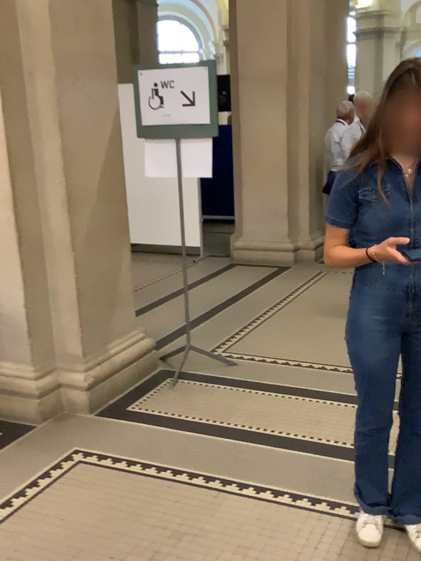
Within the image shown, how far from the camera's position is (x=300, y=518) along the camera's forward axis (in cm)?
253

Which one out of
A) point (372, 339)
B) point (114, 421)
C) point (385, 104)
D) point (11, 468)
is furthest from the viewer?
point (114, 421)

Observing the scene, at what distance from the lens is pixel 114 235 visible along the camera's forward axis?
3851 mm

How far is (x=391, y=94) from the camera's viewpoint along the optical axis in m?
1.96

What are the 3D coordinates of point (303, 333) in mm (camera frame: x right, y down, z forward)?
(656, 374, 4668)

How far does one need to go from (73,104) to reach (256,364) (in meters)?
1.86

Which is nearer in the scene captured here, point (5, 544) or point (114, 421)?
point (5, 544)

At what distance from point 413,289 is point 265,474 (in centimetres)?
118

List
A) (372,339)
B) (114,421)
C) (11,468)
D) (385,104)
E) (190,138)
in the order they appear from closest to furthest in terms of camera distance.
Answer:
(385,104) < (372,339) < (11,468) < (114,421) < (190,138)

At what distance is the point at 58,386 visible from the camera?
3.59 m

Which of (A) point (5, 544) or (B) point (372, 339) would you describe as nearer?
(B) point (372, 339)

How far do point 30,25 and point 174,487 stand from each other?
221 centimetres

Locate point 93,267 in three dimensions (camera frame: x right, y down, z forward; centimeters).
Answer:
(-65, -7, 373)

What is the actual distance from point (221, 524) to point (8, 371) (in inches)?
61.6

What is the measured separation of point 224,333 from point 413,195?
277 cm

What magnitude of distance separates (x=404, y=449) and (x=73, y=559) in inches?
48.6

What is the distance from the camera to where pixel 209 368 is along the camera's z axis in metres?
4.14

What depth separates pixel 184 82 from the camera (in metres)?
3.82

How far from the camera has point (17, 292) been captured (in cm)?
345

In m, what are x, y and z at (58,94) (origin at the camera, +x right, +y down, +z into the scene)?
(-0.74, -0.91, 3.34)

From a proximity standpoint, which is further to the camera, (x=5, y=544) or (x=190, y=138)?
(x=190, y=138)

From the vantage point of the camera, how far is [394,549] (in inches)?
91.3

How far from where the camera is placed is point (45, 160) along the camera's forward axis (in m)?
3.35
